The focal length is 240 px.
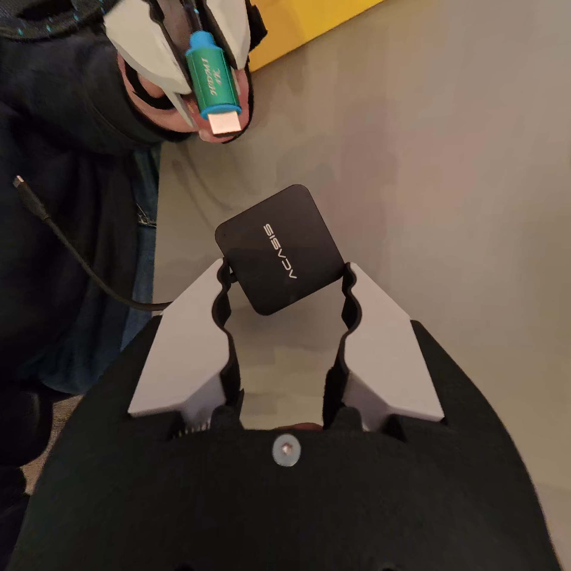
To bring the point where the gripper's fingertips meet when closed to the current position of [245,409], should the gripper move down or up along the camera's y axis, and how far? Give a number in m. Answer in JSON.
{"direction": "down", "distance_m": 0.134}

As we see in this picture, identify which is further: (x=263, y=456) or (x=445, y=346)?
(x=445, y=346)

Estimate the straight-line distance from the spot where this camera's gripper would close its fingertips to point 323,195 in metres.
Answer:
0.125

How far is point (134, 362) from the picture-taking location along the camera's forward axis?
0.072 metres

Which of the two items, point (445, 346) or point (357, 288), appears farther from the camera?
point (445, 346)

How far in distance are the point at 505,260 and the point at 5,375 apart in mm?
511

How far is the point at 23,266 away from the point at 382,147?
0.377m

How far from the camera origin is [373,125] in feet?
0.788

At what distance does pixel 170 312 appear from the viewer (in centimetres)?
9.1

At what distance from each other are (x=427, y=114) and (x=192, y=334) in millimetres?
284

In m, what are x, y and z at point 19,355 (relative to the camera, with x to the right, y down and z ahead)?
(-0.293, 0.078, 0.264)

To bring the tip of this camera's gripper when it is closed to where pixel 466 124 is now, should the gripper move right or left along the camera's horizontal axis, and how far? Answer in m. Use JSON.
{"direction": "right", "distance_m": 0.163}

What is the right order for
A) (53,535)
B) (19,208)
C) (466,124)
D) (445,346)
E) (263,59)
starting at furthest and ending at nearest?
(263,59) > (19,208) > (466,124) > (445,346) > (53,535)

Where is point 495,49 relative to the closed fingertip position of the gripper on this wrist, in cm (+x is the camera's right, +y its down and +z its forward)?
(19.1, -20.1, 6.7)

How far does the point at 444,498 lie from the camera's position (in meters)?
0.043

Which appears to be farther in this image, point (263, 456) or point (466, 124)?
point (466, 124)

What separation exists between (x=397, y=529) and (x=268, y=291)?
0.375 feet

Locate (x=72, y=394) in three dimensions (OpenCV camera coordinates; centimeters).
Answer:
(-33.3, 17.1, 37.5)

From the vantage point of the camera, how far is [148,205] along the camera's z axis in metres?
0.338

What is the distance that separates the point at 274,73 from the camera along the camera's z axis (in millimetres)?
284

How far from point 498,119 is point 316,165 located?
160mm

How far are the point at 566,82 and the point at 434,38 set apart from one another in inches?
4.73

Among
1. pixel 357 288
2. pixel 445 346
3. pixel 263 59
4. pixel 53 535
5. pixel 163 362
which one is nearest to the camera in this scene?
pixel 53 535

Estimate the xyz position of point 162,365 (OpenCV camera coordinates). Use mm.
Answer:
(-37, 24, 71)

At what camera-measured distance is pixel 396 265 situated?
21.4cm

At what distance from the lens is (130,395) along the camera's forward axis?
63 mm

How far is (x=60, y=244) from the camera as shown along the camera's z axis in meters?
0.270
